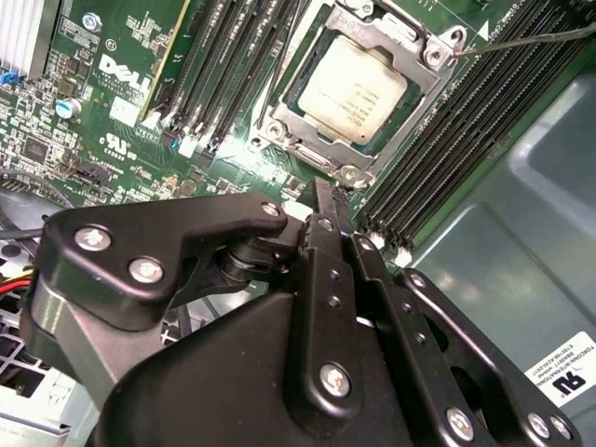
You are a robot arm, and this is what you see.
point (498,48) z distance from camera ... 14.4 centimetres.
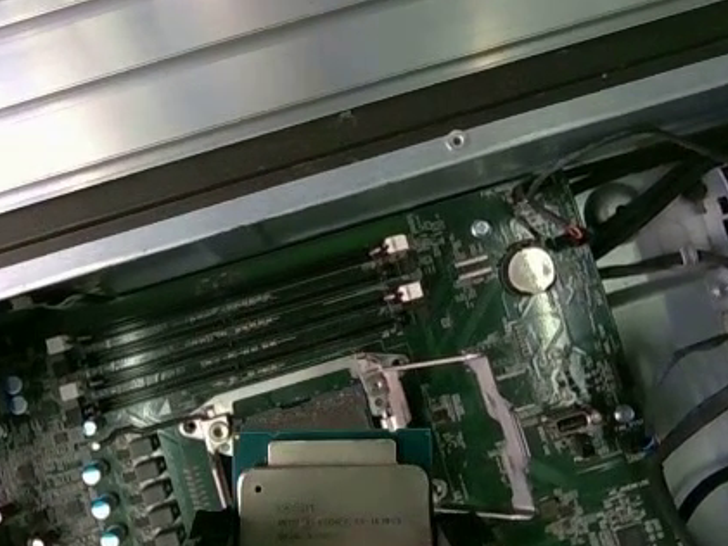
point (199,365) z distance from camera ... 29.3 centimetres.
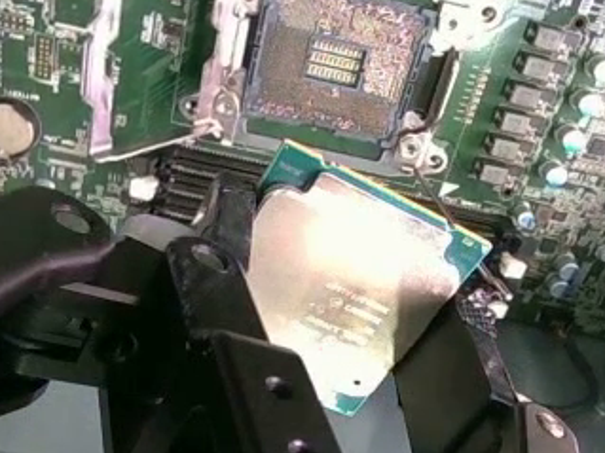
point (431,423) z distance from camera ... 13.7 centimetres.
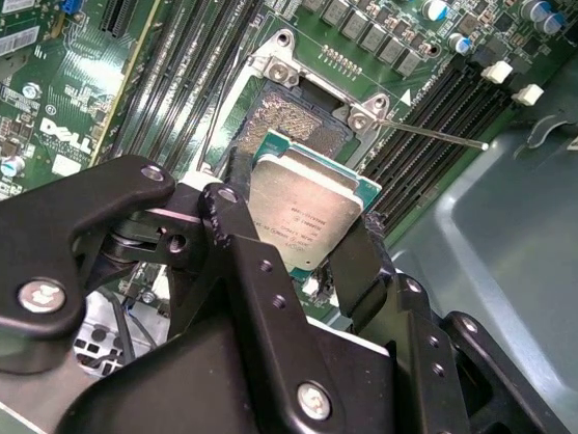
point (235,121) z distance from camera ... 20.5 centimetres.
